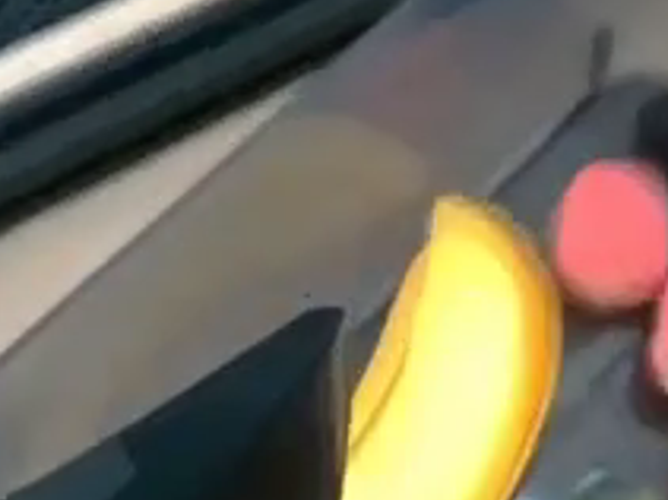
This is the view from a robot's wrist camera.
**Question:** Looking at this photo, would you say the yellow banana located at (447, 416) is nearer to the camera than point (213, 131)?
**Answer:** Yes.

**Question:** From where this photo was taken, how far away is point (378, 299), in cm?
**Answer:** 22.7 cm from the camera.

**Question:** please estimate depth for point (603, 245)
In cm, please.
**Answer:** That's 21.0 cm.

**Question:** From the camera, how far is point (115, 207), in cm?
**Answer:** Around 24.5 cm.

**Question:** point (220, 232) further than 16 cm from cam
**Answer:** Yes.

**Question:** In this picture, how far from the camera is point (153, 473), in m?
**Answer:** Roughly 0.072 m from the viewpoint.

